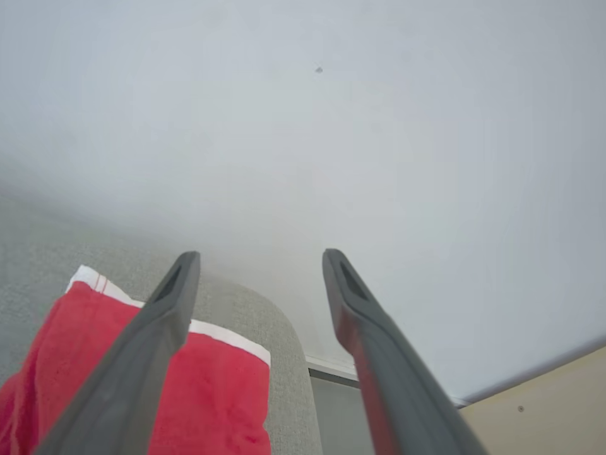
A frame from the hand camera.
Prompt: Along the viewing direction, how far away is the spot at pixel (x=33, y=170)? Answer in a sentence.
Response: The spot at pixel (x=33, y=170) lies at roughly 33.2 centimetres from the camera.

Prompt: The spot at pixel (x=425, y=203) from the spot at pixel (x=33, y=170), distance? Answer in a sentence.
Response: A straight line from the spot at pixel (x=425, y=203) to the spot at pixel (x=33, y=170) would be 49.3 centimetres long.

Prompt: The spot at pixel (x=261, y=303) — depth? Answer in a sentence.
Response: Along the camera's viewing axis, the spot at pixel (x=261, y=303) is 35.1 centimetres out.

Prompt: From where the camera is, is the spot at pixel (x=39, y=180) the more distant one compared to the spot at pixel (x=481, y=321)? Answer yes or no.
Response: no

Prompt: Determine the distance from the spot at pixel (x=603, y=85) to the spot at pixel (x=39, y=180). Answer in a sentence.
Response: The distance from the spot at pixel (x=603, y=85) to the spot at pixel (x=39, y=180) is 66.5 centimetres.

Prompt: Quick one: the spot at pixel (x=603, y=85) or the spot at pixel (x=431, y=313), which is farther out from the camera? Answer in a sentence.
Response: From the camera's viewpoint, the farther of the spot at pixel (x=431, y=313) and the spot at pixel (x=603, y=85) is the spot at pixel (x=431, y=313).

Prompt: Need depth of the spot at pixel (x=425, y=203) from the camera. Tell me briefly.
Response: The spot at pixel (x=425, y=203) sits 43.1 centimetres from the camera.

